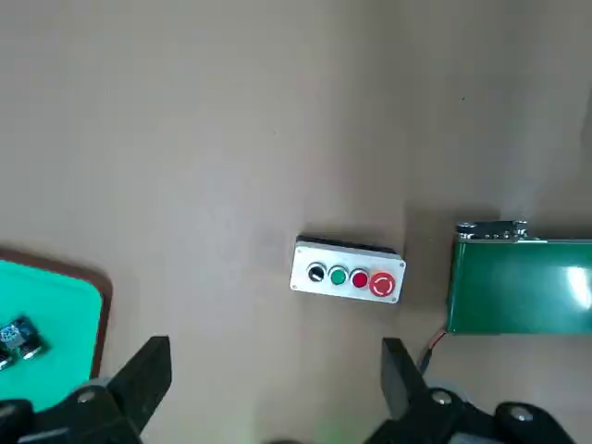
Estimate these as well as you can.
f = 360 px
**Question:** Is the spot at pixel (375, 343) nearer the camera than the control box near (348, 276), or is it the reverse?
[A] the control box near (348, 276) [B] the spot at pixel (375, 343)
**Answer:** [A]

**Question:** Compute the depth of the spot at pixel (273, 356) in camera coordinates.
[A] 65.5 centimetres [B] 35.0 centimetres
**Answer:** [A]

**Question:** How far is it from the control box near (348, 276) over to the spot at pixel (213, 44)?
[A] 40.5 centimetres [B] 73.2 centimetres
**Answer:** [A]

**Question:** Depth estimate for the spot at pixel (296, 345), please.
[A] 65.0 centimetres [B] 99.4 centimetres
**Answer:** [A]

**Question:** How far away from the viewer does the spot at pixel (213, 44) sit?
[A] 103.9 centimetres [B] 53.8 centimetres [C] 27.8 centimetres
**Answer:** [B]

